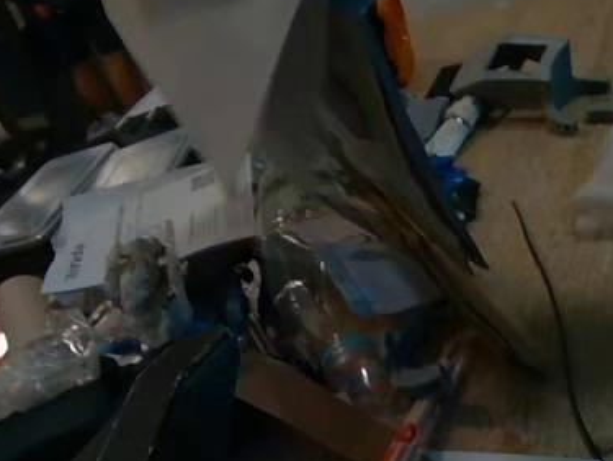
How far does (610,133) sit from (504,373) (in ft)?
0.70

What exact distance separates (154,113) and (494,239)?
0.39 m

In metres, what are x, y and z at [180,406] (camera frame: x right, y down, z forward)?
(-0.015, 0.021, 0.083)

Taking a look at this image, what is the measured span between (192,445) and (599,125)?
42.4 centimetres

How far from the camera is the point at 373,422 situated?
0.28 metres

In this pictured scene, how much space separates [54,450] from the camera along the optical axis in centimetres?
29.2

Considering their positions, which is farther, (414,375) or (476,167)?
(476,167)

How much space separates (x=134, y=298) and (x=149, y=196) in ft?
0.36

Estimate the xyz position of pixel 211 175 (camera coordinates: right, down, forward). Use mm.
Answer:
(-63, -38, 468)

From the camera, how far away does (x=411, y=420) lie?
28.0cm

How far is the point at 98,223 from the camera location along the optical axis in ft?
1.51

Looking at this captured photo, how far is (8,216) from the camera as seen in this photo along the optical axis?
583mm

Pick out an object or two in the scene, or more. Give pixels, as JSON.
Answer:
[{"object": "clear plastic bottle", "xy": [335, 311]}]

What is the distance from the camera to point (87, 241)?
44.9 centimetres

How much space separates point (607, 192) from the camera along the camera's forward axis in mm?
353

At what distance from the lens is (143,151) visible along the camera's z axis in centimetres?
59.9

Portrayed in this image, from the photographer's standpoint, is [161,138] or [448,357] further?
[161,138]

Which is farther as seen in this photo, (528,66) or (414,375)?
(528,66)
